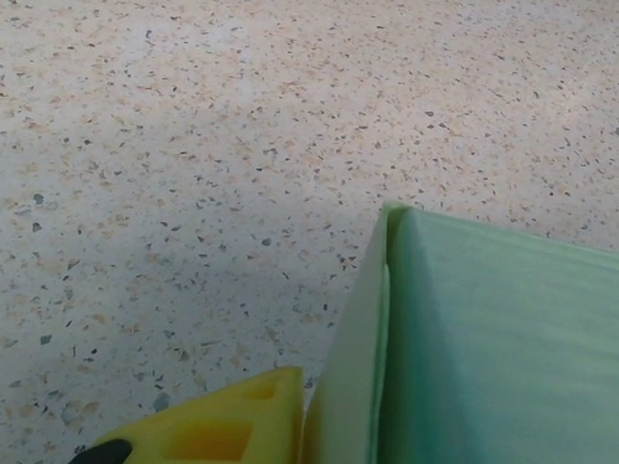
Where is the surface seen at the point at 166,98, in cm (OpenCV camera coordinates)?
(-6.1, -5.7, 20.5)

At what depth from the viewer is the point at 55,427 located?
13.0 cm

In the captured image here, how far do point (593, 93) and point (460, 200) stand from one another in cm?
13.4

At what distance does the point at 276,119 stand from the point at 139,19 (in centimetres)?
9.0

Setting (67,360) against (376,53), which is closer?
(67,360)

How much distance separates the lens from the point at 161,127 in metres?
0.195

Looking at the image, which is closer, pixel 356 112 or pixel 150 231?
pixel 150 231

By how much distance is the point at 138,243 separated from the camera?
0.540ft

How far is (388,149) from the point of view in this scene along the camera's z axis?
0.693ft

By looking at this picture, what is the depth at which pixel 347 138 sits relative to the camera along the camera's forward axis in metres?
0.211

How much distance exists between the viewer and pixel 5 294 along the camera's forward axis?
14.7 centimetres

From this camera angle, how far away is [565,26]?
1.002ft

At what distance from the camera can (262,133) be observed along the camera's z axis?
0.204 meters

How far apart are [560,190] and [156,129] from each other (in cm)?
17.9

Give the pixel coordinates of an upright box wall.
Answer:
(351, 377)

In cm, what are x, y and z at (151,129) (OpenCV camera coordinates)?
(-6.3, -4.1, 19.4)

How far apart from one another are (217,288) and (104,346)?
38 mm

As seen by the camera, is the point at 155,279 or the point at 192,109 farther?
the point at 192,109
